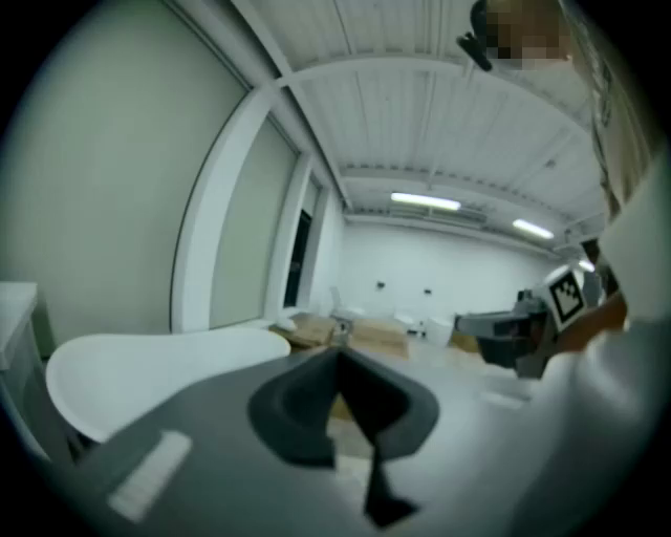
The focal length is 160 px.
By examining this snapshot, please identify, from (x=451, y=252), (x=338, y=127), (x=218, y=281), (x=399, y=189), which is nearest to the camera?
(x=218, y=281)

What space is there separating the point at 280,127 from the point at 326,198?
1403mm

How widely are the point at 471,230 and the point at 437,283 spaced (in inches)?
57.40

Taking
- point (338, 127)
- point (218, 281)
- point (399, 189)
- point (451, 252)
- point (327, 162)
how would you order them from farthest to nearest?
point (451, 252)
point (399, 189)
point (327, 162)
point (338, 127)
point (218, 281)

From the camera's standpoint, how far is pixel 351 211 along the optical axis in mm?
3826

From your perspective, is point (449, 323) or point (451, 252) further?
point (451, 252)

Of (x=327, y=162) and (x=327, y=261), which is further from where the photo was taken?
(x=327, y=261)

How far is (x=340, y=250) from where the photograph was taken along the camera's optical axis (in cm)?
395.6

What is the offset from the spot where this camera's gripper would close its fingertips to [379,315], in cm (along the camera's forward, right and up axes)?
(353.8, 101.5, -110.2)

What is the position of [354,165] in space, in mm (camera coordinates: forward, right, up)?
(2398, 311, 1730)

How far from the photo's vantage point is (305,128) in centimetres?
152.3

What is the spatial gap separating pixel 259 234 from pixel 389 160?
7.134 ft

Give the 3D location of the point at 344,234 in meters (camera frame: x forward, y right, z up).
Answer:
(4.114, 0.210, 0.869)

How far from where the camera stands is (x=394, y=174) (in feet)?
7.388

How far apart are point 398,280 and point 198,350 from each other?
3.737 m

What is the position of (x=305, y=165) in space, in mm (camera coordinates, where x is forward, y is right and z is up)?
(1800, -394, 1308)

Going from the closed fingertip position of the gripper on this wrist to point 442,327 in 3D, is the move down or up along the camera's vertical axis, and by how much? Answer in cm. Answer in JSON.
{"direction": "down", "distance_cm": 109.7}

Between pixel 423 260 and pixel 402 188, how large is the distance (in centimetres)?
177.2

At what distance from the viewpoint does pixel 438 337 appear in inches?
102.43

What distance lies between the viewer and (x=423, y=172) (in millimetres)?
2142

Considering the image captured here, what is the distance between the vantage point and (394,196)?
2.562 metres

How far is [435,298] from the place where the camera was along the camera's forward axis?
3.346 meters

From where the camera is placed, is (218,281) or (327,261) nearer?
(218,281)

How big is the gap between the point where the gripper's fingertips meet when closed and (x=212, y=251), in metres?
1.163

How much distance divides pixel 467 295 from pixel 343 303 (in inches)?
120.70

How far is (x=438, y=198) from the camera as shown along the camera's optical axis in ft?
7.401

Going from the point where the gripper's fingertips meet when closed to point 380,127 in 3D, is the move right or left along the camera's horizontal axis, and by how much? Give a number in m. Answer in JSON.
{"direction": "right", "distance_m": 0.535}
